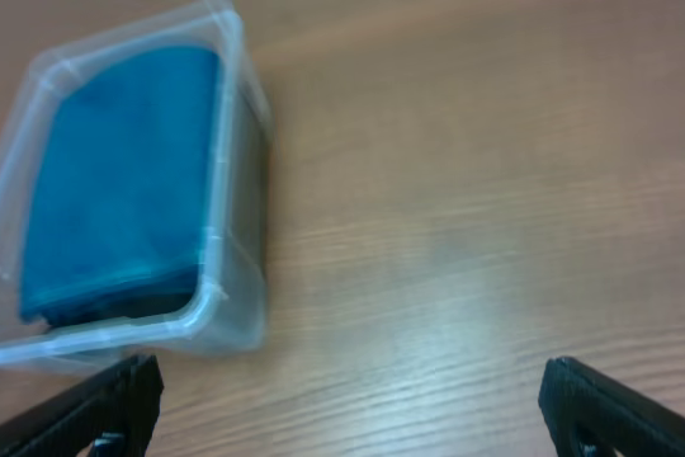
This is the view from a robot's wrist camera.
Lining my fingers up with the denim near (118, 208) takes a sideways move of 8.9 inches to the left.
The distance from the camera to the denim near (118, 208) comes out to 15.5 inches.
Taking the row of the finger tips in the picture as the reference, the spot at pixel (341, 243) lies above it.
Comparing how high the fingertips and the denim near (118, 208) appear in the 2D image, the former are lower.
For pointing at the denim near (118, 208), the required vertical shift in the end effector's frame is down.
